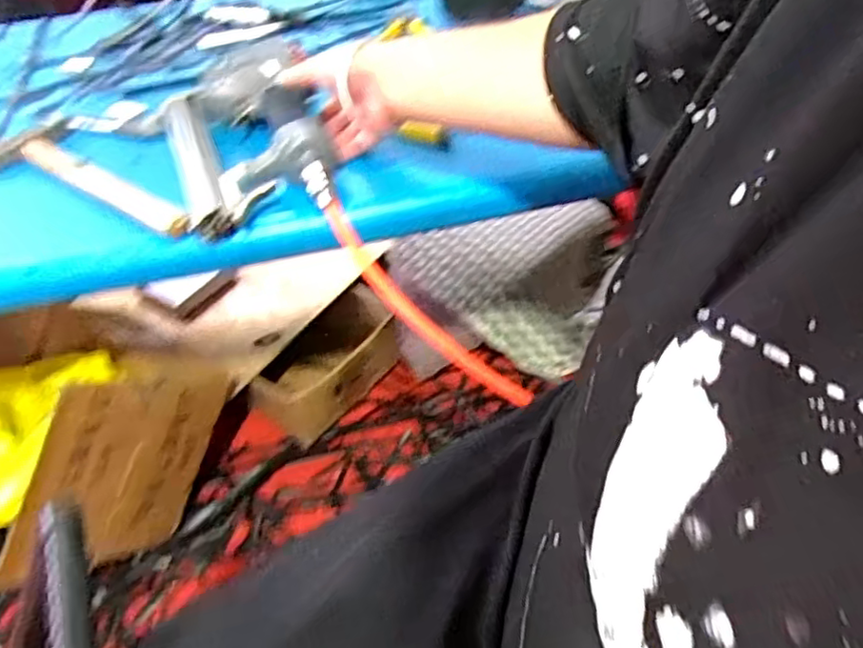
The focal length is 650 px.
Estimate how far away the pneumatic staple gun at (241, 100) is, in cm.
60.5
